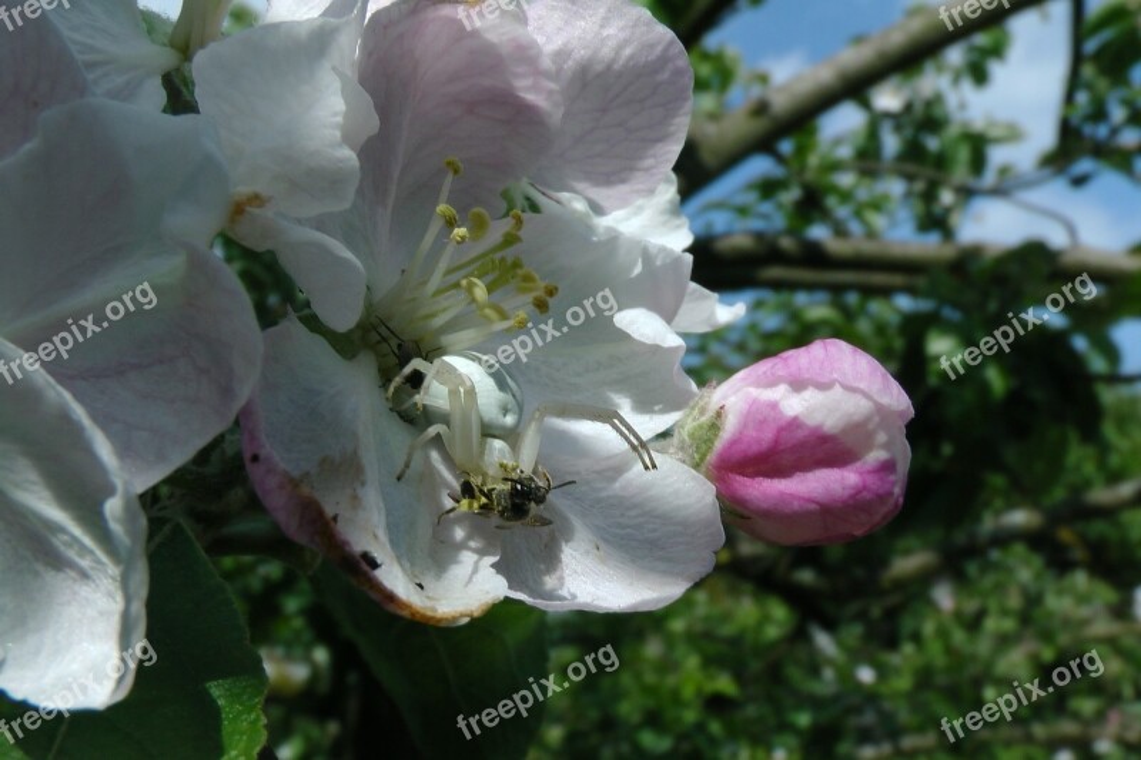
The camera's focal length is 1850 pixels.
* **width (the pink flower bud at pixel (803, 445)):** 1.1 cm.
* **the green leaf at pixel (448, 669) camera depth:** 12.7 cm.
